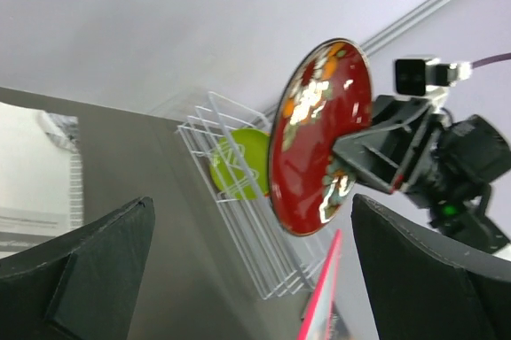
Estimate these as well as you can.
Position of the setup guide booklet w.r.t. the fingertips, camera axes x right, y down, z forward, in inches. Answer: (-9.5, -0.9, 8.3)
